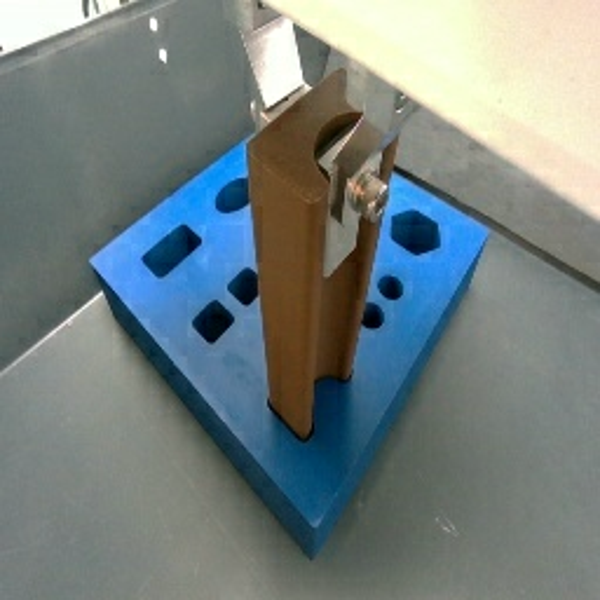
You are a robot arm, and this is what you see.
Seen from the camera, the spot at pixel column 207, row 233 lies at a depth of 30 cm.
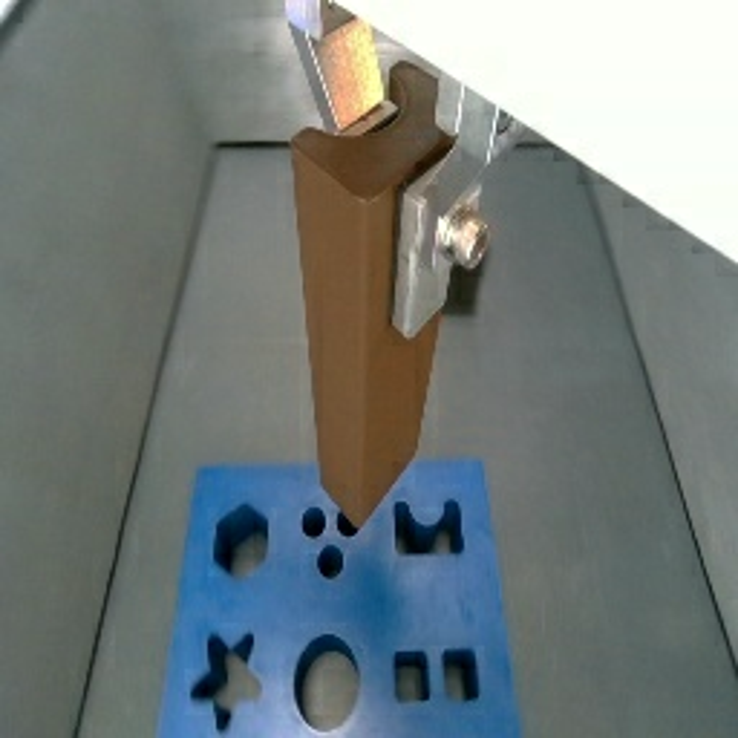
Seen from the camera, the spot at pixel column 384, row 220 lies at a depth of 12 cm.
